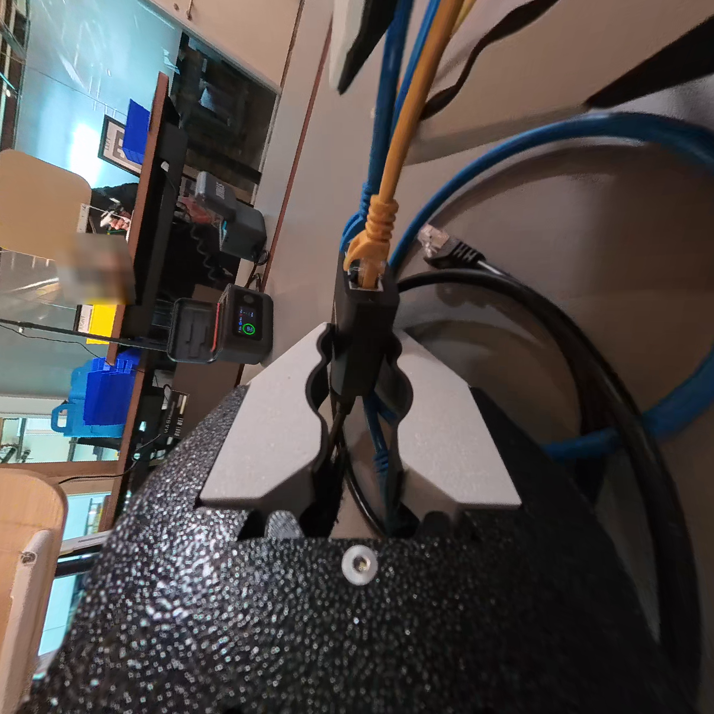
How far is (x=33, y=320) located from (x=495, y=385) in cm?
410.9

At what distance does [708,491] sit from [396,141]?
118 mm

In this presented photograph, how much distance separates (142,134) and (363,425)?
1895 mm

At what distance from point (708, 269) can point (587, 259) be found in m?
0.028

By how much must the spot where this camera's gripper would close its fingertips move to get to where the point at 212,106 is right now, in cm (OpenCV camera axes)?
(-149.2, -256.8, 294.2)

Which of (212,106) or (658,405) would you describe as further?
(212,106)

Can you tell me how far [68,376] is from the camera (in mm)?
3018

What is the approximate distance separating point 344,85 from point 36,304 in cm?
404.0

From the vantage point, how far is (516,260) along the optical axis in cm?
11.9

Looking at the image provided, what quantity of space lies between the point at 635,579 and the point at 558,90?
121mm

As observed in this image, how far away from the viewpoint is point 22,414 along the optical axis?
2.876 meters

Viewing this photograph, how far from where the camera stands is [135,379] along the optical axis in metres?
1.415

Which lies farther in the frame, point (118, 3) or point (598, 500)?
point (118, 3)

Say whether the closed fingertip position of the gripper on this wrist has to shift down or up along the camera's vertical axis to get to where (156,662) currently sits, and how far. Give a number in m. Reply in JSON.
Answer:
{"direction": "down", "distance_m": 0.056}

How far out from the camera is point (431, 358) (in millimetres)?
108

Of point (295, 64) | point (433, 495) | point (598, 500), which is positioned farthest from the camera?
point (295, 64)

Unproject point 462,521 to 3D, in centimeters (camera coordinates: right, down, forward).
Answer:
(2.2, 3.4, 6.3)

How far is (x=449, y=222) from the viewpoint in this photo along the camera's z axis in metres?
0.150

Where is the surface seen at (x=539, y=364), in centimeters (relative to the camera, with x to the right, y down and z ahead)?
(6.4, 0.3, 10.6)

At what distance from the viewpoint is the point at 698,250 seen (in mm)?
79

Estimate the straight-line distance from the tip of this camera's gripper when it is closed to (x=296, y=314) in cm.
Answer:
14.7

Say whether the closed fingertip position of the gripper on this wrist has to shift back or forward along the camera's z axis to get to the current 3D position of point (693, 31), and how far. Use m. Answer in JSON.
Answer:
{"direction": "back", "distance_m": 0.102}

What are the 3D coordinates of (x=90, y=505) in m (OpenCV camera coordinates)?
(-2.992, 1.671, 3.368)

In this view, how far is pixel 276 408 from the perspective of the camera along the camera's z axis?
0.086m

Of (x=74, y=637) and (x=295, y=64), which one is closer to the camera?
(x=74, y=637)

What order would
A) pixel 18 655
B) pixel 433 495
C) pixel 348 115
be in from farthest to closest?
pixel 18 655, pixel 348 115, pixel 433 495

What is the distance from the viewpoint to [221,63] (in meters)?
3.039
